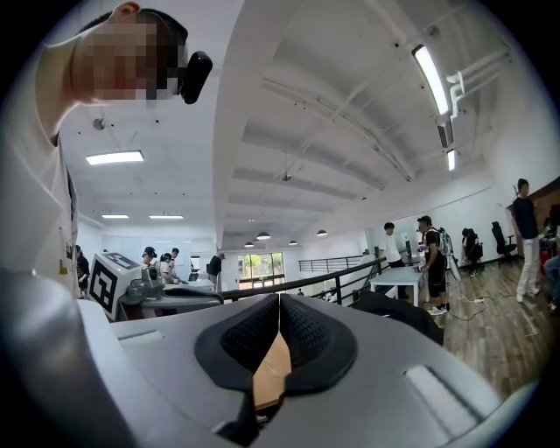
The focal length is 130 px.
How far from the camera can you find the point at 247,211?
5939mm

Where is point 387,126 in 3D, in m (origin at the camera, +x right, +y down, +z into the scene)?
(2.209, -2.069, 1.867)

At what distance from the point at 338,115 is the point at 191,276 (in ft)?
18.465

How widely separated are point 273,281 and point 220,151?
24.666 feet

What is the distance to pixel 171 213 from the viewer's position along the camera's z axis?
4929 mm

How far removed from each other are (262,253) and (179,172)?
5.953m

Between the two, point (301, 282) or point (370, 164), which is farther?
point (370, 164)

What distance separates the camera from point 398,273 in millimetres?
1878

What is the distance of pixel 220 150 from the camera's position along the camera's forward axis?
0.942 m

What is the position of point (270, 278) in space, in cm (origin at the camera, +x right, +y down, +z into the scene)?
(-50.3, 302.2, 746.9)

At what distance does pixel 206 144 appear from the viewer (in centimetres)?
241.6

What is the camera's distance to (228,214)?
19.439 feet

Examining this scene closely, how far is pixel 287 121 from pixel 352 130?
1314mm

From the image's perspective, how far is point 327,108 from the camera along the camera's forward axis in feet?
5.199

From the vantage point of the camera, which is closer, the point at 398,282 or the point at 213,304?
the point at 213,304

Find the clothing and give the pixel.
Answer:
(403, 314)

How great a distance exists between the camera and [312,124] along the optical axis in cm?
217.0

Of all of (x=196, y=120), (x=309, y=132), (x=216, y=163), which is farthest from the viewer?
(x=309, y=132)
